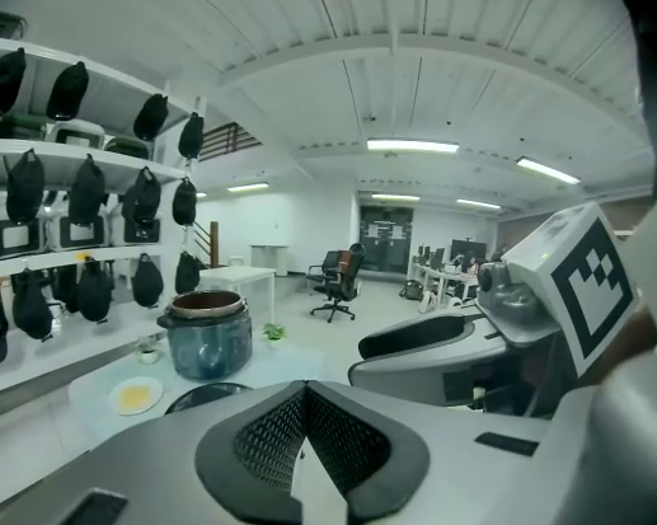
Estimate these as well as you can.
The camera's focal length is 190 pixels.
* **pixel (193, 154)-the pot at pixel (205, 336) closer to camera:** pot at pixel (205, 336)
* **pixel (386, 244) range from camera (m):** 5.36
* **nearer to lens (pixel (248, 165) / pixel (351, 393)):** pixel (351, 393)
